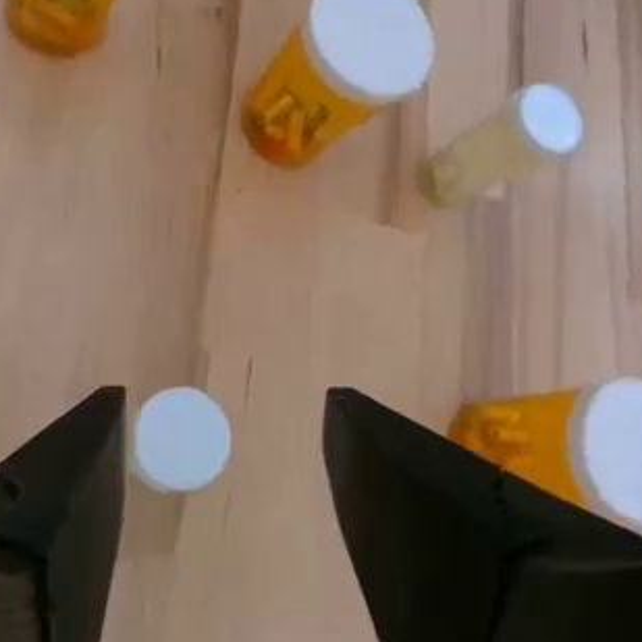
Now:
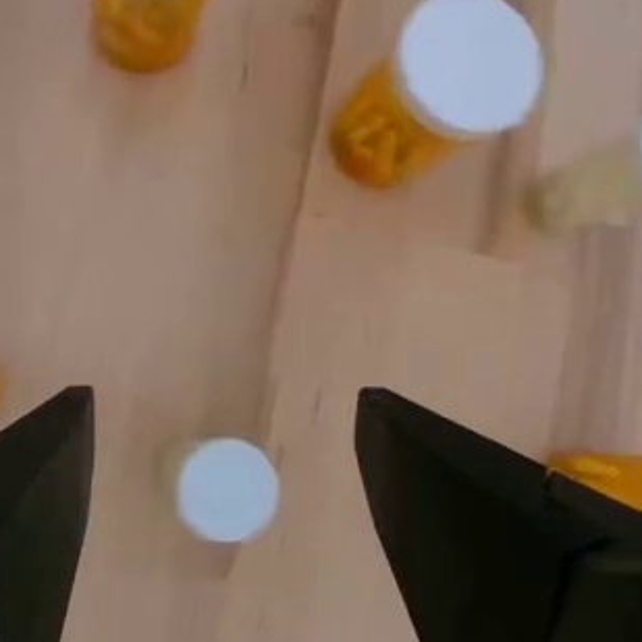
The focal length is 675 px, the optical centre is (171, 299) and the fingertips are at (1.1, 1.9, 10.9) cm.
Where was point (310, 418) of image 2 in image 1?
[244, 390]
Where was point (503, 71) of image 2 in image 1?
[402, 42]
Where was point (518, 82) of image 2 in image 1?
[414, 52]
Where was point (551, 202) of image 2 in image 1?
[443, 172]
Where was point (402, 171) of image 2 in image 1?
[310, 148]
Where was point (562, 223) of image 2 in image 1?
[454, 191]
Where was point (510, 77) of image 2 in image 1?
[407, 48]
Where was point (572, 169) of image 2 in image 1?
[459, 140]
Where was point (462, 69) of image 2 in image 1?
[365, 39]
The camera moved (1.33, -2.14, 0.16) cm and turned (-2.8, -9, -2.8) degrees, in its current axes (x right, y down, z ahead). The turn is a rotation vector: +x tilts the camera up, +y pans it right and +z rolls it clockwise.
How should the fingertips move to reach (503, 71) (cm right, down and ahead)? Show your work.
Same point in image 1: (402, 42)
Lens distortion: small
Without the rotation = (402, 42) rotated by (2.8, 9, 2.8) degrees = (549, -2)
Disparity in y = -2 - 71 = -73 px
Pixels from centre = -2 - 299 = -301 px
Depth = (focal length · move down - pixels from centre · move ahead) / disparity = (675 · (-2.14) - (-301) · 0.16) / (-73) = (-1444.5 - (-48.16)) / (-73) = -1396.34 / (-73) = 19.1 cm
Right of the camera ≈ 9.6 cm
Down from the camera ≈ -6.5 cm
Offset = (right, down, depth) - fingertips = (9.6, -6.5, 19.1) - (1.1, 1.9, 10.9) = (8.5, -8.4, 8.2) cm
Would closing now pinch that exact spot? no
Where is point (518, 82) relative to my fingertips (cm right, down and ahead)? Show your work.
Same point in image 1: (414, 52)
Lens distortion: small
Without the rotation = (414, 52) rotated by (2.8, 9, 2.8) degrees = (563, 9)
Disparity in y = 9 - 82 = -73 px
Pixels from centre = 9 - 299 = -290 px
Depth = (focal length · move down - pixels from centre · move ahead) / disparity = (675 · (-2.14) - (-290) · 0.16) / (-73) = (-1444.5 - (-46.4)) / (-73) = -1398.1 / (-73) = 19.2 cm
Right of the camera ≈ 10.0 cm
Down from the camera ≈ -6.3 cm
Offset = (right, down, depth) - fingertips = (10.0, -6.3, 19.2) - (1.1, 1.9, 10.9) = (8.9, -8.2, 8.3) cm
Would closing now pinch that exact spot? no
